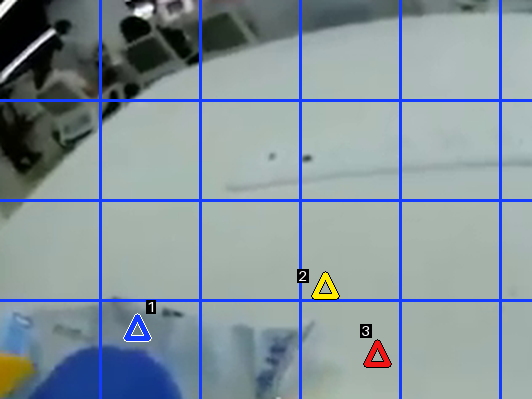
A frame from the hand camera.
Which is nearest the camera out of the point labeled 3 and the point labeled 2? point labeled 3
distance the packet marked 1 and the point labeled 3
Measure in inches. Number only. 4.6
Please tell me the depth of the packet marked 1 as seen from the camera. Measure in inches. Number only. 6.4
